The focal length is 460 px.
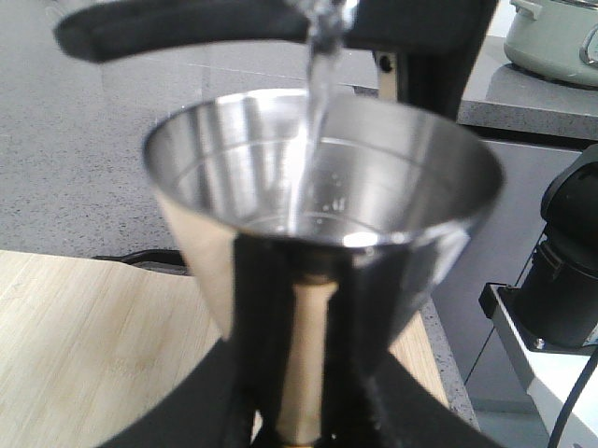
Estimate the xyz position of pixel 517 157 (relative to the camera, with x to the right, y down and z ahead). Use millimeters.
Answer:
(356, -78, 759)

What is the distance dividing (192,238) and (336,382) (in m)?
0.030

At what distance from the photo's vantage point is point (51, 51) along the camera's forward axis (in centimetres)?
60.7

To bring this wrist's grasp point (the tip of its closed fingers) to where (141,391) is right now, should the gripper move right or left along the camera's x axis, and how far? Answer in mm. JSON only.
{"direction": "left", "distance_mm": 70}

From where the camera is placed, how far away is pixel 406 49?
9.5cm

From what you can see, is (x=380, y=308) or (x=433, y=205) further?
(x=433, y=205)

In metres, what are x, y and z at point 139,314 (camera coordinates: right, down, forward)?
(-0.083, 0.057, 0.241)

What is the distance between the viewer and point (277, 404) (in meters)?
0.070

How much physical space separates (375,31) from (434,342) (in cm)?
22.6

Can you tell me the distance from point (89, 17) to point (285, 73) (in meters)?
0.651

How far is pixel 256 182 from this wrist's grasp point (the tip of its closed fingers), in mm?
40

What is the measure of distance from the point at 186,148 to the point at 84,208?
276mm

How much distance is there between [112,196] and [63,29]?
1.011ft

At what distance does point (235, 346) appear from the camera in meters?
0.072

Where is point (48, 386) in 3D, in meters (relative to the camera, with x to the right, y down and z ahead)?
(-0.109, 0.079, 0.201)

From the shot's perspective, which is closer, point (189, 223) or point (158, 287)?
point (189, 223)

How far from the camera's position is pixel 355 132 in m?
0.117

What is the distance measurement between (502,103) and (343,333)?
73.9 cm

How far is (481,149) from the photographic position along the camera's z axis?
0.093 metres

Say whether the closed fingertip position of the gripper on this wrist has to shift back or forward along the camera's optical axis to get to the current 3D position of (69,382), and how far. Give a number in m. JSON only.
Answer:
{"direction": "forward", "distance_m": 0.088}

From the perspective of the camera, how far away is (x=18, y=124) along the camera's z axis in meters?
0.428

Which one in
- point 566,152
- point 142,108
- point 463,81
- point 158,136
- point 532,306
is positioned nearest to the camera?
point 158,136

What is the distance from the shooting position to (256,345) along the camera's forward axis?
0.068m

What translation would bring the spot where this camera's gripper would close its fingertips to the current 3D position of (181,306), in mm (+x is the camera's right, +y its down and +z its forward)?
(-63, 22, 134)

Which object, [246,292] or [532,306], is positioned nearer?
[246,292]

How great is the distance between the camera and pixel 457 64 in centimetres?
12.2

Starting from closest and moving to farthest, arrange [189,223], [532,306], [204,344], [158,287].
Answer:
[189,223], [204,344], [158,287], [532,306]
